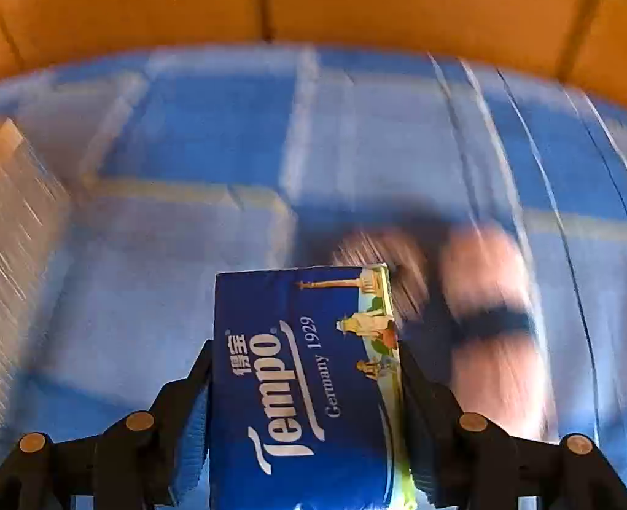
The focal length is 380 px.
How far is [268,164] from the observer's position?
0.28 meters

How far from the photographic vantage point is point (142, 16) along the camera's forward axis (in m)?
0.36

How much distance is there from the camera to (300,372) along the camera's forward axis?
3.82 inches

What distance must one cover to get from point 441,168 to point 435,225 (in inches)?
2.26

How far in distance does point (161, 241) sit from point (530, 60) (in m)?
0.47

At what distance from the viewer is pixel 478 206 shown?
264 millimetres

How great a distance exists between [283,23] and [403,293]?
0.34 m

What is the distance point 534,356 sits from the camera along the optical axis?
0.561ft

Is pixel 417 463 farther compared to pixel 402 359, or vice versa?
pixel 402 359

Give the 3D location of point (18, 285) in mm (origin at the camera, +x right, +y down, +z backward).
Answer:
(-172, 19, -170)

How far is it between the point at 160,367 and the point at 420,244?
180mm

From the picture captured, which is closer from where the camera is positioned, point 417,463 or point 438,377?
point 417,463

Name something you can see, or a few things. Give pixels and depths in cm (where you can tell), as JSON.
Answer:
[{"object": "dark band", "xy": [492, 323]}, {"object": "blue Tempo tissue pack", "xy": [307, 391], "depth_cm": 9.4}]

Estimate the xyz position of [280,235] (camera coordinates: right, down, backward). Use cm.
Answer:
(-2.2, -1.3, -24.9)

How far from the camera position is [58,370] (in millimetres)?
187

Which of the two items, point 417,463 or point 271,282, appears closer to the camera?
point 417,463

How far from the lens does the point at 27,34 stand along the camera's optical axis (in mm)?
349

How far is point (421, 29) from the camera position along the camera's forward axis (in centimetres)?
36.8
